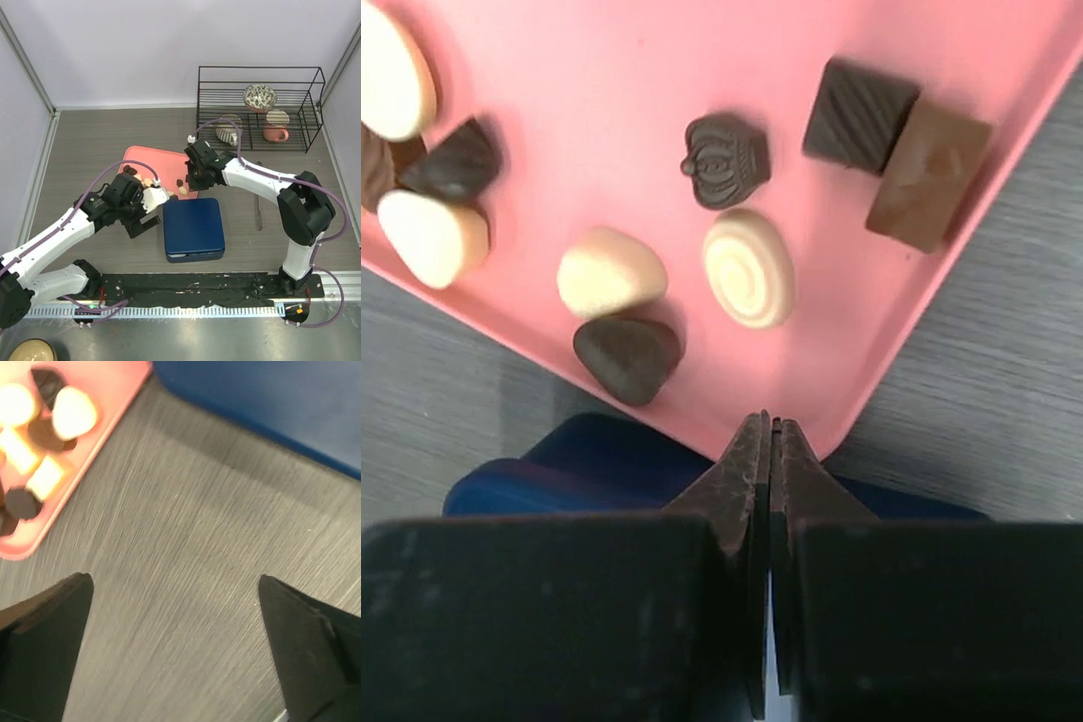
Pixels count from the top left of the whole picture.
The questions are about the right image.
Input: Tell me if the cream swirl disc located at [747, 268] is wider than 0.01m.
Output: yes
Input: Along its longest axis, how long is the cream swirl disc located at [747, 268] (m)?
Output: 0.038m
